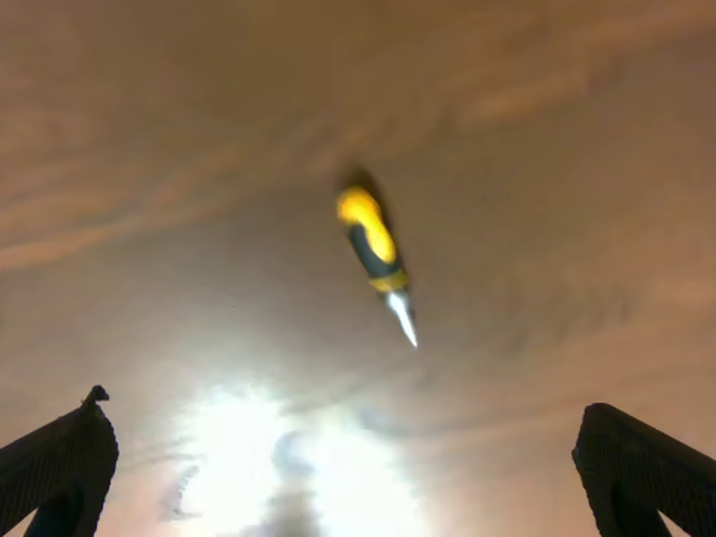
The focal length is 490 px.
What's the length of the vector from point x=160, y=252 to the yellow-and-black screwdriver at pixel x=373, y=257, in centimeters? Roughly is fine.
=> 15 centimeters.
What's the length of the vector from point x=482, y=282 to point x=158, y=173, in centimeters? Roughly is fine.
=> 24 centimeters.
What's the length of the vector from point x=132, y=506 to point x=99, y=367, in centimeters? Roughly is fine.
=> 12 centimeters.
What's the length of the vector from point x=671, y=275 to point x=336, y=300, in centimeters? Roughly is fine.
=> 25 centimeters.
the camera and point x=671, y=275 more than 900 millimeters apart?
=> No.
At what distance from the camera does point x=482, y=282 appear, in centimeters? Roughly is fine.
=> 36 centimeters.
